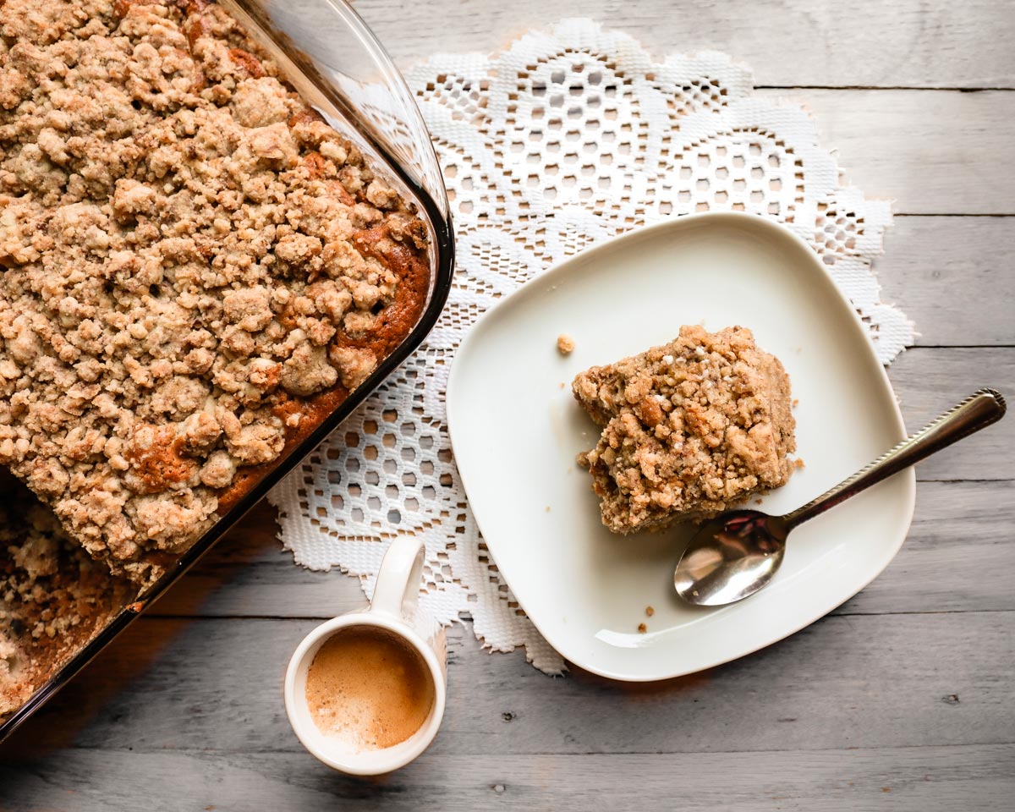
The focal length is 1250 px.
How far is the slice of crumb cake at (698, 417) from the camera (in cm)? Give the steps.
Edges: (577, 460), (788, 374)
Physical span parallel to the image plane ≈ 8.8 cm
Span in the image = √((788 - 577)² + (460 - 374)²) = 228 px
Depth = focal length × physical span / span in the image = 1250 × 8.8 / 228 = 48.2 cm
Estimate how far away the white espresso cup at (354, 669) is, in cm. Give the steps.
Edges: (396, 538), (396, 770)
Physical span parallel to the image plane ≈ 9.0 cm
Span in the image = 770 - 538 = 232 px
Depth = focal length × physical span / span in the image = 1250 × 9.0 / 232 = 48.5 cm
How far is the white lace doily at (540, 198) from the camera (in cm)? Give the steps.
Edges: (720, 53), (527, 662)
Physical span parallel to the image plane ≈ 27.0 cm
Span in the image = √((720 - 527)² + (662 - 53)²) = 639 px
Depth = focal length × physical span / span in the image = 1250 × 27.0 / 639 = 52.8 cm
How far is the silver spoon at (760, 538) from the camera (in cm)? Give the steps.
Edges: (683, 601), (985, 389)
Physical span parallel to the image plane ≈ 15.3 cm
Span in the image = √((985 - 683)² + (601 - 389)²) = 369 px
Depth = focal length × physical span / span in the image = 1250 × 15.3 / 369 = 51.8 cm
